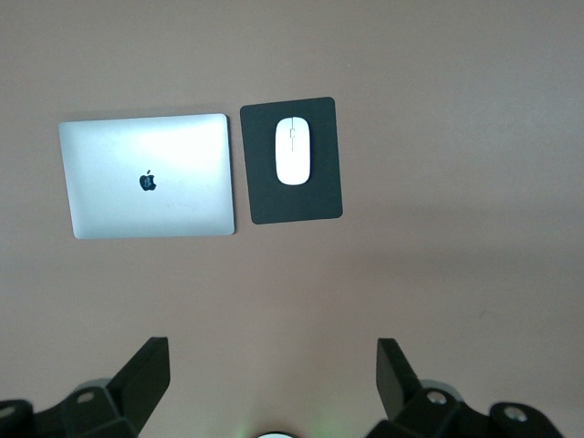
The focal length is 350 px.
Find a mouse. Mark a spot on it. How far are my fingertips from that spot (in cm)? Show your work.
Where the fingertips would meet: at (272, 356), depth ≈ 16.4 cm
Mouse: at (294, 151), depth ≈ 60.3 cm
Forward = object depth - fingertip depth = 60.3 - 16.4 = 43.9 cm
Right of the fingertips ≈ 0.9 cm
Down from the fingertips ≈ -18.5 cm
Total distance = √(forward² + right² + down²) = √(43.9² + 0.9² + (-18.5)²) = 47.6 cm
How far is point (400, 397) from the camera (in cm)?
11.8
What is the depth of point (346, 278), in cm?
65.2
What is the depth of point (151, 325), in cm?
68.4
